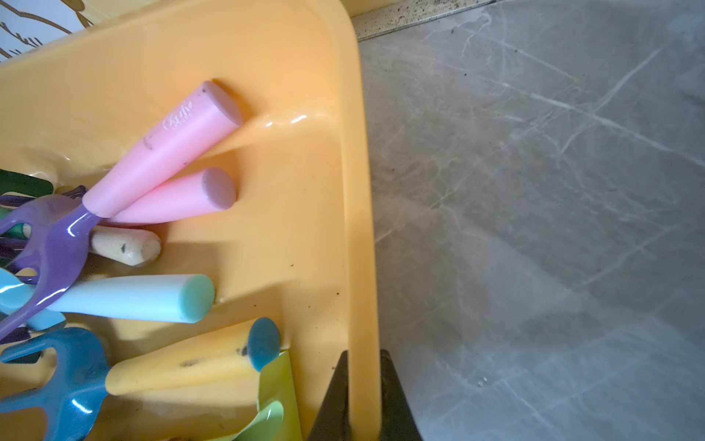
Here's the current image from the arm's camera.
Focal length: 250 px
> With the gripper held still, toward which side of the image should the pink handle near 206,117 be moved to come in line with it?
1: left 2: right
2
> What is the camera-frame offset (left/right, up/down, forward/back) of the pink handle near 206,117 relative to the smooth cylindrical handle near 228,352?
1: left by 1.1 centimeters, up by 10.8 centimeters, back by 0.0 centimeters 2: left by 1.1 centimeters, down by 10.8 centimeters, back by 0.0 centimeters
1
